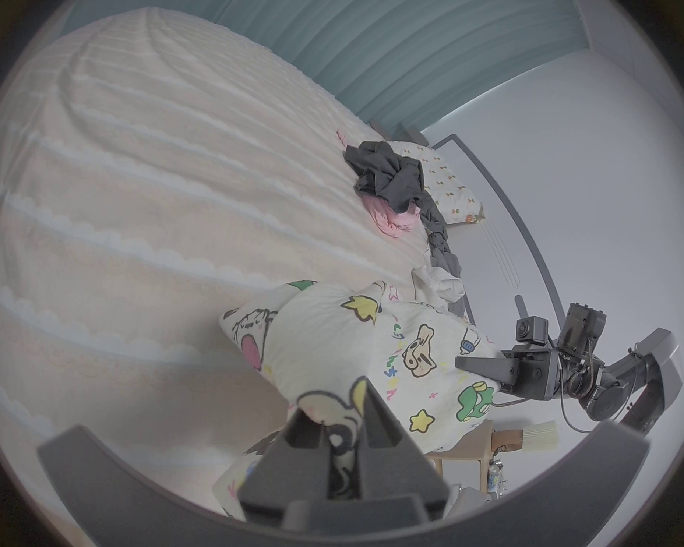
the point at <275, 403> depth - 14 centimetres
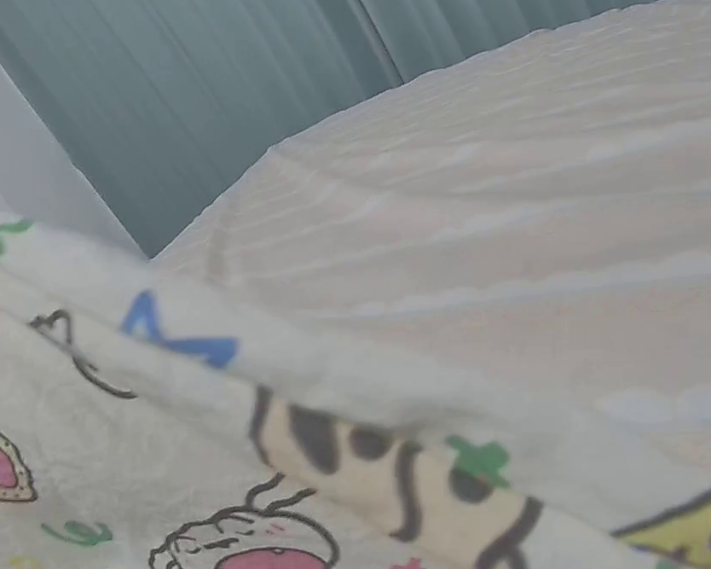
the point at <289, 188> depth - 67 centimetres
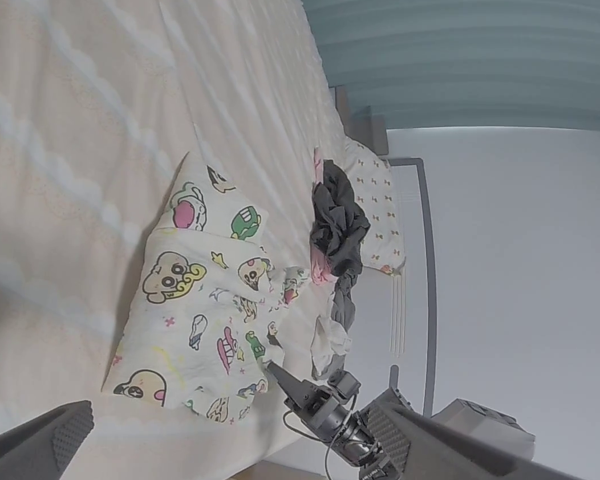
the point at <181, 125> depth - 26 centimetres
